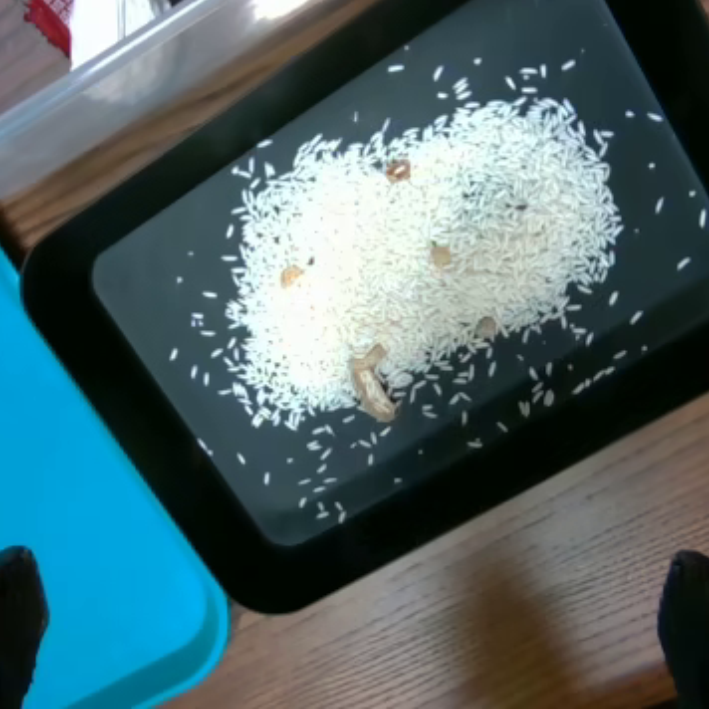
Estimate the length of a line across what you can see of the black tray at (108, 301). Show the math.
Actual span: about 19.5 cm
Edge pixels: (307, 54), (537, 480)
Apparent span = sqrt((537 - 307)^2 + (480 - 54)^2) = 484 px
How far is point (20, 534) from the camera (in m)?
0.325
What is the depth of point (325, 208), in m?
0.280
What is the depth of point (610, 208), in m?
0.273
